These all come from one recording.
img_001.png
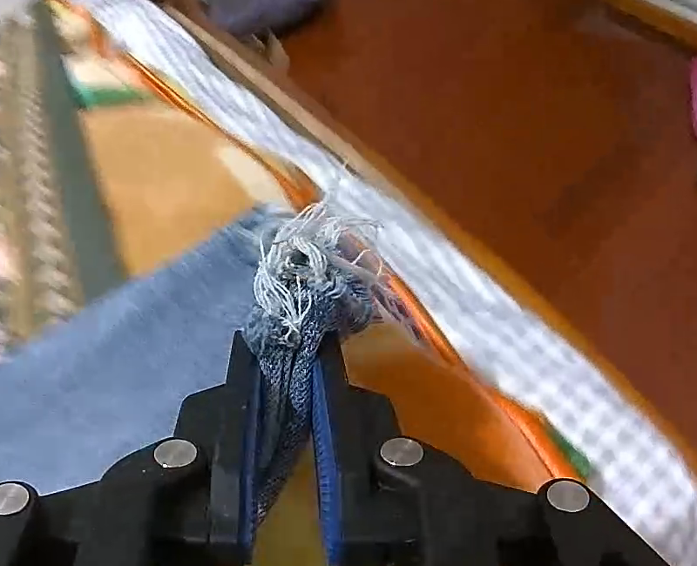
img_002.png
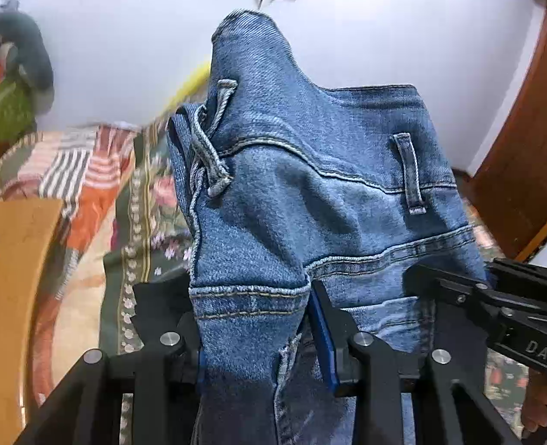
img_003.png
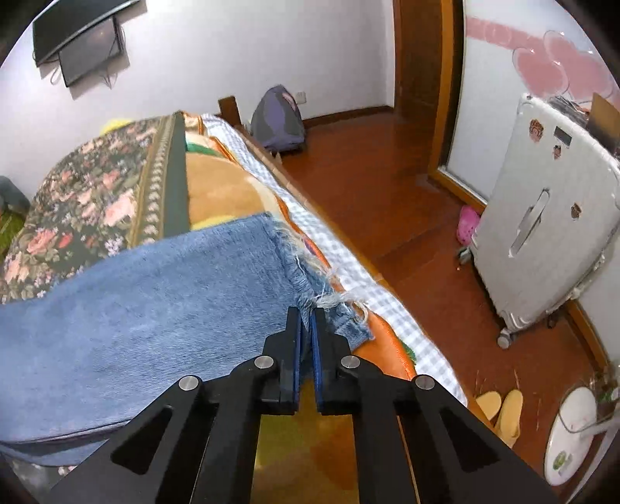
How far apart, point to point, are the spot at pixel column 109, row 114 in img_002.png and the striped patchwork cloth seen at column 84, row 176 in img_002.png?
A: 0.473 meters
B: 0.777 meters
B
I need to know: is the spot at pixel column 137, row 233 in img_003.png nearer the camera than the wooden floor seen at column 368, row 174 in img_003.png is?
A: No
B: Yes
B
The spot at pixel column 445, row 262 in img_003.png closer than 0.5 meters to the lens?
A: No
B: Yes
A
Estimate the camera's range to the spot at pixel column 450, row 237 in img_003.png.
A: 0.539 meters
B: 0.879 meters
B
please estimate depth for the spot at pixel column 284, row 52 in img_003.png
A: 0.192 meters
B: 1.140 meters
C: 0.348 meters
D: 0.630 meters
B
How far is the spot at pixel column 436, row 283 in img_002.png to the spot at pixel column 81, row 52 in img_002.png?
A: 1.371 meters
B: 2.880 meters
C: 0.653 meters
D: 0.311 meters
A
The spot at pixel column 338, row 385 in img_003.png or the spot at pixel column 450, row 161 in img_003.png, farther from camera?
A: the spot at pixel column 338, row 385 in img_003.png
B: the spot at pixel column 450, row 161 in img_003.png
B
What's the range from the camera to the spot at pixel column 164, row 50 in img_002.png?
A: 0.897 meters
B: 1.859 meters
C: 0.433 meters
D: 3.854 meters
A
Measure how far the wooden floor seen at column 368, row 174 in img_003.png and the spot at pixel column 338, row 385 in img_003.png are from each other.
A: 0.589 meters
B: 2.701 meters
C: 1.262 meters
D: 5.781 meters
C
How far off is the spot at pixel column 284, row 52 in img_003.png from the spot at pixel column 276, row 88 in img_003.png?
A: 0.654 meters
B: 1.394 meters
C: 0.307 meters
C
